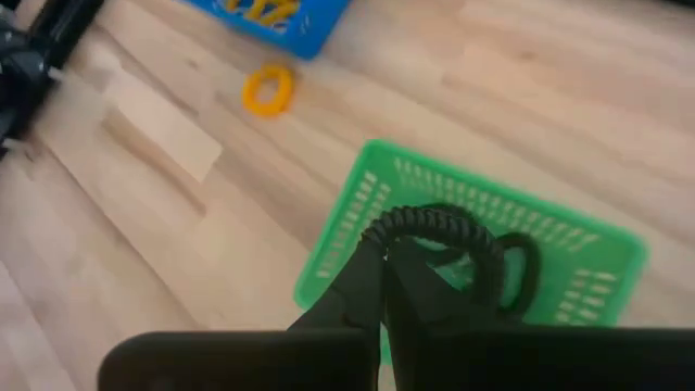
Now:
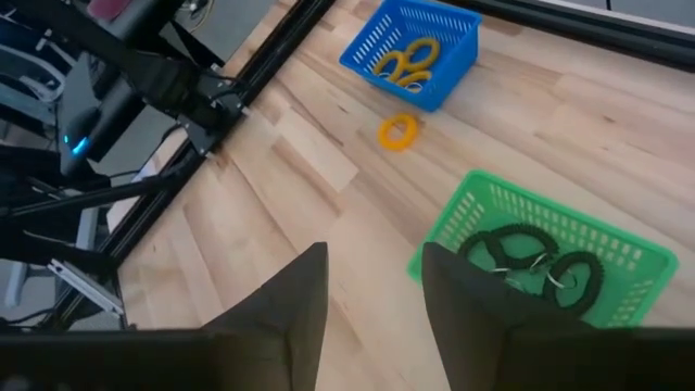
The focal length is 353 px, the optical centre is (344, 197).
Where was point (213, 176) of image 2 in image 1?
[22, 173]
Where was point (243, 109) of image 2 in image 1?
[51, 71]
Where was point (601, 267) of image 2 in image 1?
[538, 252]
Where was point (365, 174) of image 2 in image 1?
[232, 153]
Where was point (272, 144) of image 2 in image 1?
[101, 121]
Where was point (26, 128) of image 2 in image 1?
out of view
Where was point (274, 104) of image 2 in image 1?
[97, 62]
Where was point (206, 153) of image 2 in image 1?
[4, 141]
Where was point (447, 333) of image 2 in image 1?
on the gripper
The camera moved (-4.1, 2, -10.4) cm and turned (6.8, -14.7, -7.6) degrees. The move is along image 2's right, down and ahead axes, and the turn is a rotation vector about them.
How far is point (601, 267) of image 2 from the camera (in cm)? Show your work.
In image 1: (538, 252)
Lens distortion: small
Without the rotation = (538, 252) rotated by (-6.8, 14.7, 7.6) degrees = (674, 351)
Disparity in y = 351 - 267 = 84 px
Pixels from centre = 351 - 197 = 154 px
Depth = (focal length · move down - pixels from centre · move ahead) / disparity = (353 · 2 - 154 · (-10.4)) / 84 = (706 - (-1601.6)) / 84 = 2307.6 / 84 = 27.5 cm
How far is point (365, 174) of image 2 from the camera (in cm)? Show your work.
In image 1: (232, 153)
Lens distortion: small
Without the rotation = (232, 153) rotated by (-6.8, 14.7, 7.6) degrees = (330, 188)
Disparity in x = 330 - 365 = -35 px
Pixels from centre = 330 - 344 = -14 px
Depth = (focal length · move right - pixels from centre · move ahead) / disparity = (353 · (-4.1) - (-14) · (-10.4)) / (-35) = (-1447.3 - 145.6) / (-35) = -1592.9 / (-35) = 45.5 cm
